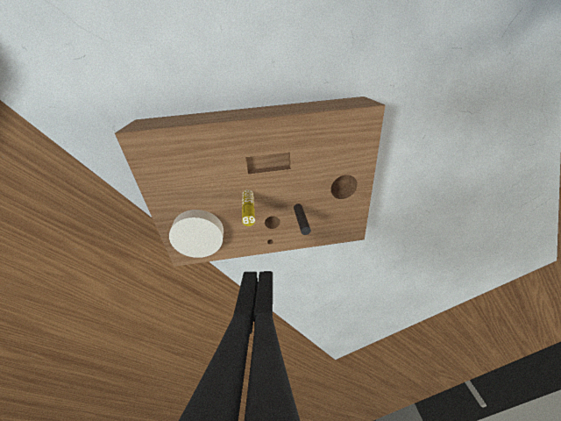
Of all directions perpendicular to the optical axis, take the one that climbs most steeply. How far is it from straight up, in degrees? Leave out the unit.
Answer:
56
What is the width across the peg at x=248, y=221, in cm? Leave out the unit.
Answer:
0.8
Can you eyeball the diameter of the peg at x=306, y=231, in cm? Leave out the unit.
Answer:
0.7
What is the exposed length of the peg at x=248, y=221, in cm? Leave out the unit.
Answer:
3.2
